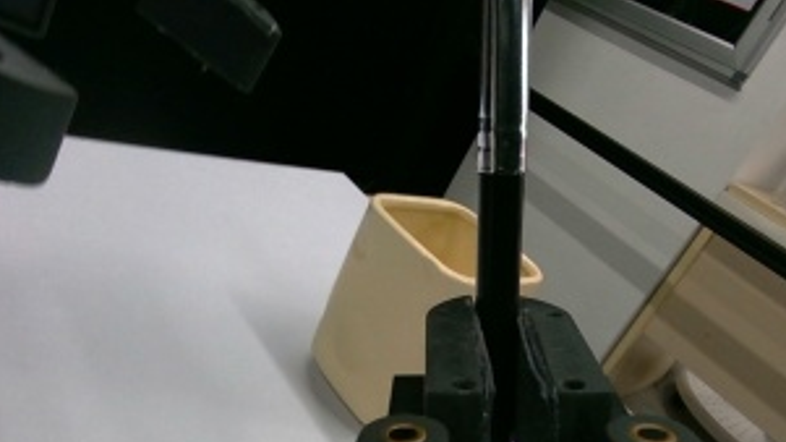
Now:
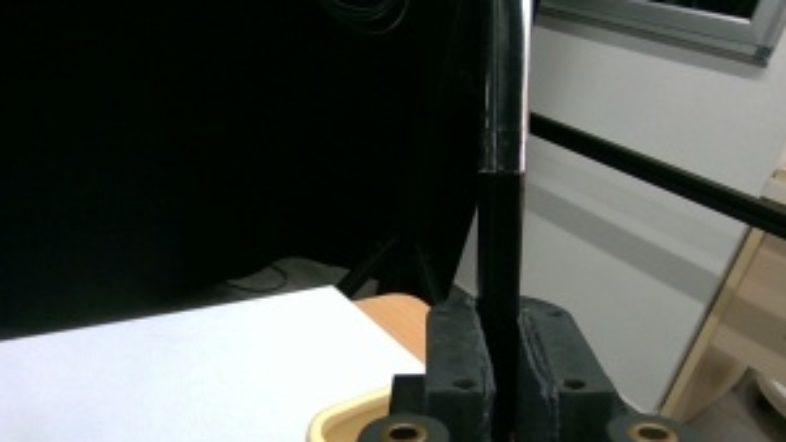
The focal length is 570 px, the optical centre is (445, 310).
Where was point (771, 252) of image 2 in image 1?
[711, 257]
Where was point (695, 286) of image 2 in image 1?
[640, 276]
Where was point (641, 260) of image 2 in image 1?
[597, 245]
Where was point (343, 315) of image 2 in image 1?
[352, 196]
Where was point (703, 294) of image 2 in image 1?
[645, 285]
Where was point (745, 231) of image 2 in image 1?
[692, 235]
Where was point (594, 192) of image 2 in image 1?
[567, 175]
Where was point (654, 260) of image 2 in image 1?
[608, 247]
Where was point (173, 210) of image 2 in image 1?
[167, 104]
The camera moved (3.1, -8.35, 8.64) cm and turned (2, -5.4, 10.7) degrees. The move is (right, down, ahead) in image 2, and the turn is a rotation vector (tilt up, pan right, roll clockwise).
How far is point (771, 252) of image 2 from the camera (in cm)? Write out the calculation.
In image 1: (711, 257)
Lens distortion: small
With the camera's turn undone = (711, 257) rotated by (-2, 5.4, -10.7) degrees = (764, 219)
Disparity in y = 219 - 252 = -33 px
Pixels from centre = 219 - 310 = -91 px
Depth = (focal length * move down - pixels from centre * move ahead) / disparity = (570 * (-8.35) - (-91) * 8.64) / (-33) = (-4759.5 - (-786.24)) / (-33) = -3973.26 / (-33) = 120.4 cm
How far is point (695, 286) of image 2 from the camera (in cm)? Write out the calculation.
In image 1: (640, 276)
Lens distortion: small
With the camera's turn undone = (640, 276) rotated by (-2, 5.4, -10.7) degrees = (693, 253)
Disparity in y = 253 - 286 = -33 px
Pixels from centre = 253 - 310 = -57 px
Depth = (focal length * move down - pixels from centre * move ahead) / disparity = (570 * (-8.35) - (-57) * 8.64) / (-33) = (-4759.5 - (-492.48)) / (-33) = -4267.02 / (-33) = 129.3 cm
